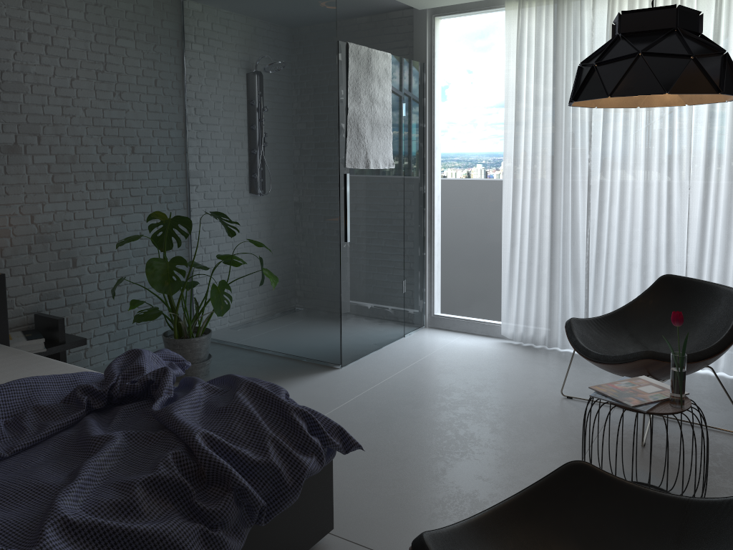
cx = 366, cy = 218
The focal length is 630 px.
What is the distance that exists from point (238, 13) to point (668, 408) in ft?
11.6

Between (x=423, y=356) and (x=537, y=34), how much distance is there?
2.35m

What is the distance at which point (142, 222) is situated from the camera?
445 cm

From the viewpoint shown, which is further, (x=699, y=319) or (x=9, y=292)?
(x=9, y=292)

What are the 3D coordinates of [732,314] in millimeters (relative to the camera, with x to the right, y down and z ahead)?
(1822, 479, 3147)

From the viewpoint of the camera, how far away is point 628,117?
13.5ft

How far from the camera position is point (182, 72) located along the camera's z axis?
4.70 meters

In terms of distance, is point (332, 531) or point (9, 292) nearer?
point (332, 531)

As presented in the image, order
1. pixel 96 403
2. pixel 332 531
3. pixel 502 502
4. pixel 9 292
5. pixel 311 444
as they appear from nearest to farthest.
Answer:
1. pixel 502 502
2. pixel 311 444
3. pixel 96 403
4. pixel 332 531
5. pixel 9 292

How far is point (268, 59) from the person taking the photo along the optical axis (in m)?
4.25

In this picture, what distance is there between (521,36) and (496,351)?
2221mm

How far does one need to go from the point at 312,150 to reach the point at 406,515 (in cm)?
237

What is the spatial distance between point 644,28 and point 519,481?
6.14 feet

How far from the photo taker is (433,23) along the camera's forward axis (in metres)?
4.89

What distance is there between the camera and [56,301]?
3.94m

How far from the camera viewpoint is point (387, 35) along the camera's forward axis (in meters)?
5.18

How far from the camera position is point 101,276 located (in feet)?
13.8

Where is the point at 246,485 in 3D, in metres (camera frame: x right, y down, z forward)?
(-0.32, 0.71, 1.68)

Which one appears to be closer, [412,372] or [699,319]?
[699,319]

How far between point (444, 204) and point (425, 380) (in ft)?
5.25

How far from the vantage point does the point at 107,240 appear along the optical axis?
4.22 m

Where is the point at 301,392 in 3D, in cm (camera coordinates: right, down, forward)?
(-38, 102, 371)

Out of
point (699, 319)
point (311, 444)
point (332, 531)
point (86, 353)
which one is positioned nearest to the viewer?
point (311, 444)
